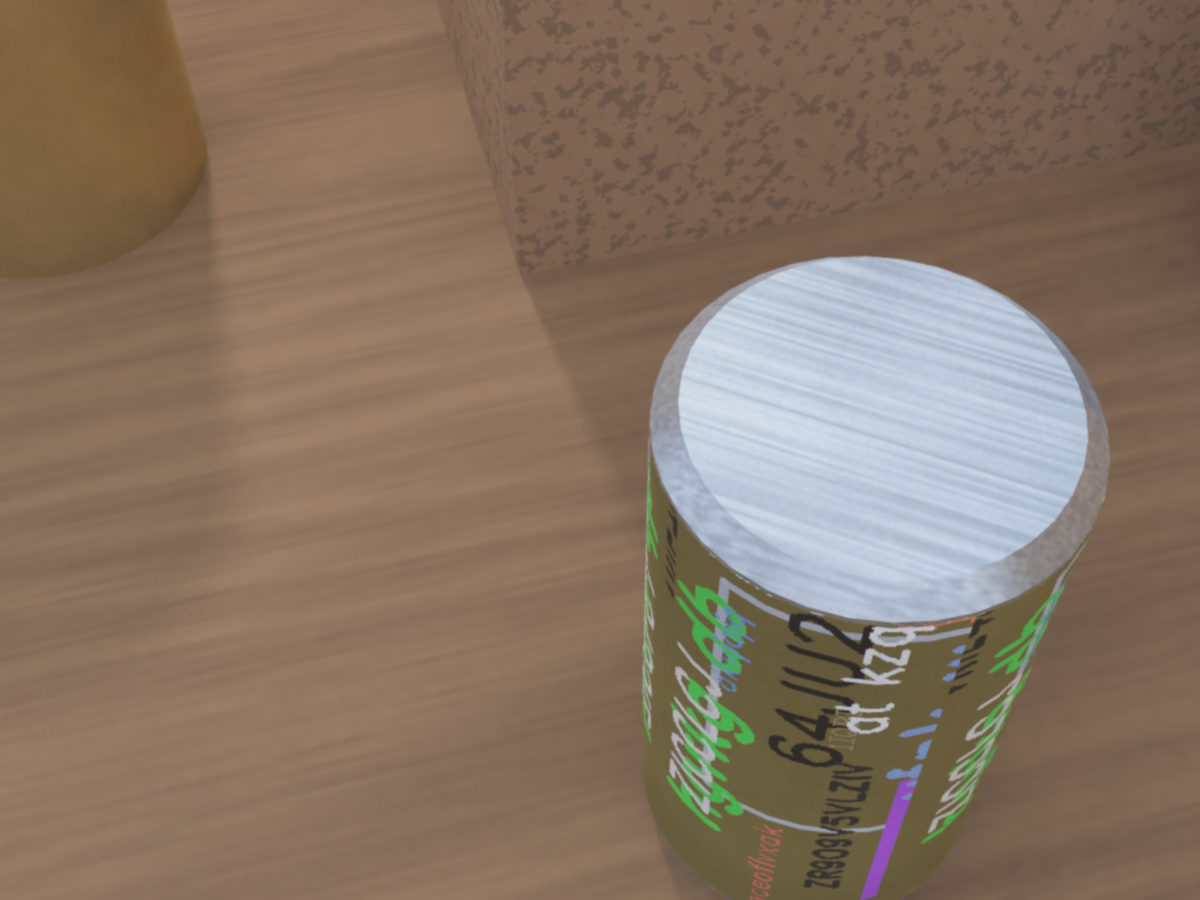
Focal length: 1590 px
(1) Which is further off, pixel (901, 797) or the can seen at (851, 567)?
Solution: Pixel (901, 797)
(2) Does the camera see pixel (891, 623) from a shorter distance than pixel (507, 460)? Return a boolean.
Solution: True
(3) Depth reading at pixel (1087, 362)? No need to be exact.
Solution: About 0.39m
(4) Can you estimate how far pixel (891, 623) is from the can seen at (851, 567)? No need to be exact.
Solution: About 0.01m
